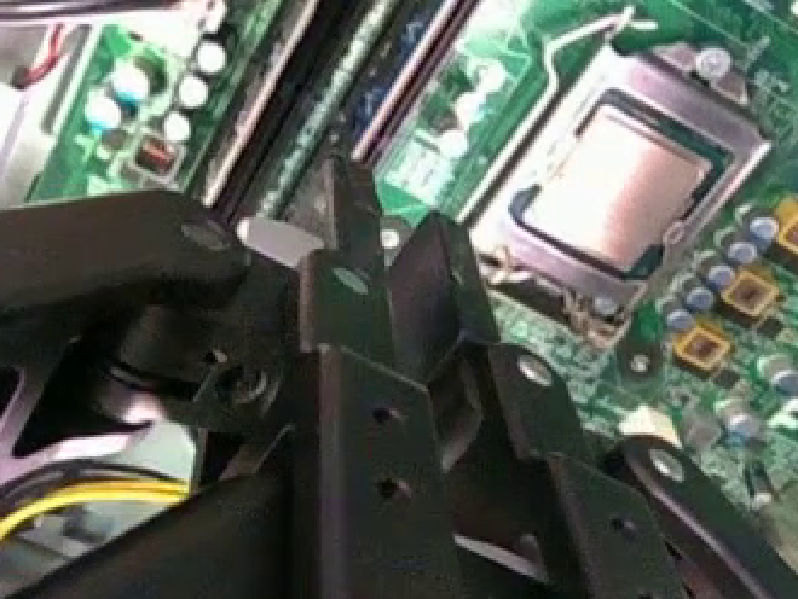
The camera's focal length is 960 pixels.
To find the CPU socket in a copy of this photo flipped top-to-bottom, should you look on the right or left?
right

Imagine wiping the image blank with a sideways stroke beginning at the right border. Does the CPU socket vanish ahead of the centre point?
yes

